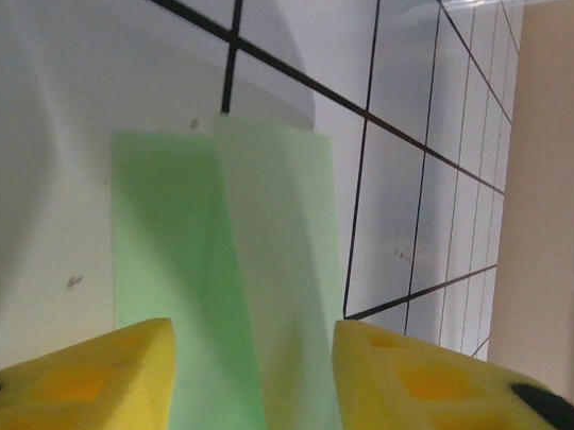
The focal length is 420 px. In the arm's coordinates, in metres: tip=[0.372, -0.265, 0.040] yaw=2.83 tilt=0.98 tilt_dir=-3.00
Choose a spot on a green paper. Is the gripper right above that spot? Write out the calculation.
Green paper: at (173, 243)
Where the gripper would land: (162, 309)
Gap right in the picture ≈ 0.004 m
Gap up in the picture ≈ 0.017 m
Picture right, in the arm's axes = (cos(yaw), sin(yaw)) = (cos(2.83), sin(2.83)) = (-0.952, 0.307)
Picture up, in the arm's axes = (-sin(yaw), cos(yaw)) = (-0.307, -0.952)
Move = gap right × picture right + gap up × picture up = 0.004 × (-0.952, 0.307) + 0.017 × (-0.307, -0.952) = (-0.009, -0.015) m
Target = tip + move = (0.372, -0.265) + (-0.009, -0.015) = (0.363, -0.280) m
Length of the move = √((-0.009)² + (-0.015)²) = 0.017 m
Lined up (within 0.02 m)? 0.017 < 0.02, so yes
